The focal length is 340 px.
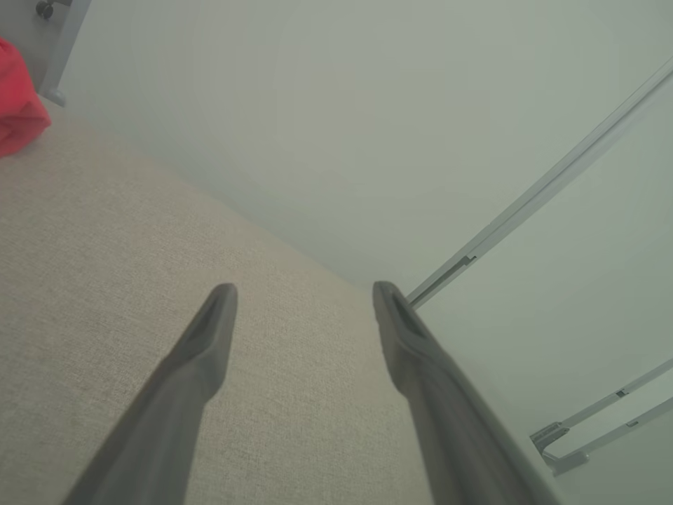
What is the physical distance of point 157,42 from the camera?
0.646 m

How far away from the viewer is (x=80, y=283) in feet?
0.774

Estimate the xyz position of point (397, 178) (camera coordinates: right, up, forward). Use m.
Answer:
(0.144, 0.174, 0.837)

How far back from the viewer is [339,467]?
27.8 cm

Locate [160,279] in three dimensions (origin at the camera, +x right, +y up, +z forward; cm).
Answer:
(-15.4, -2.4, 29.0)

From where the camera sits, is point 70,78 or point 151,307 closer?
point 151,307

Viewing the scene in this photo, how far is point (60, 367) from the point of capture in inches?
7.42

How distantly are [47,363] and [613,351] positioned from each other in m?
1.578

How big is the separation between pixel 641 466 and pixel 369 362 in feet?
4.959

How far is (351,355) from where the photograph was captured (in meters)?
0.408

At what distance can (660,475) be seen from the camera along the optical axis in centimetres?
120.4

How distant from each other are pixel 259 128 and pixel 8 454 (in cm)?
70.2

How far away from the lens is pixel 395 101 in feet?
2.455

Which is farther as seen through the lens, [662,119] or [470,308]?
[470,308]

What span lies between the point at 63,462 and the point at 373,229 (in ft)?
2.598

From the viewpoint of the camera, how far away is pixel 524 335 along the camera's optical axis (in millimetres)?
1153

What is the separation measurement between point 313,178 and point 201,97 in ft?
0.952

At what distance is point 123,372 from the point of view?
8.36 inches

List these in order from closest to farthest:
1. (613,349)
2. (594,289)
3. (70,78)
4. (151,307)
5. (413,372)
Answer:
(413,372)
(151,307)
(70,78)
(594,289)
(613,349)

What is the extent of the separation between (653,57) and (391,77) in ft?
1.842

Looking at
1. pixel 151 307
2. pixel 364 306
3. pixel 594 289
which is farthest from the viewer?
pixel 594 289

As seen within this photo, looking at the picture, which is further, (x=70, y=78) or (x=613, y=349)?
(x=613, y=349)

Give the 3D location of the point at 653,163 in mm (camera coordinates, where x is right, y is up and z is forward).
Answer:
(775, 218, 876)
